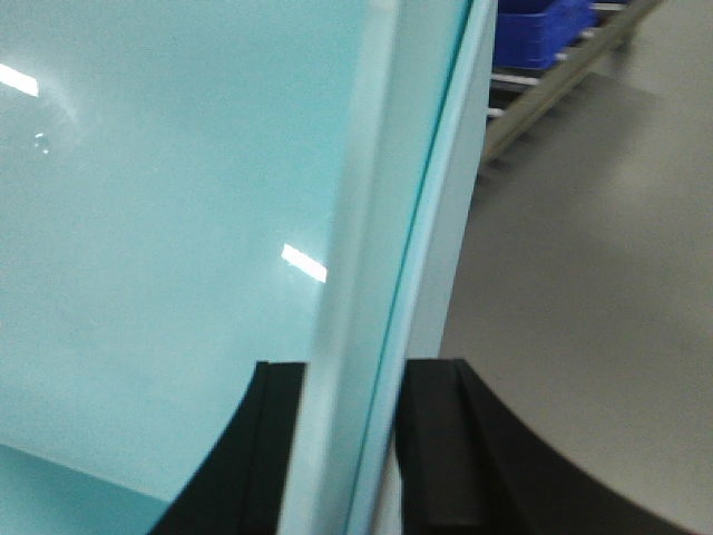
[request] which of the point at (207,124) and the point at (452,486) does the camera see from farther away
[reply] the point at (207,124)
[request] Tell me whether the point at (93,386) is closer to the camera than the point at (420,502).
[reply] nope
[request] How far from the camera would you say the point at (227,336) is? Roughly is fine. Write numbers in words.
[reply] twenty-two centimetres
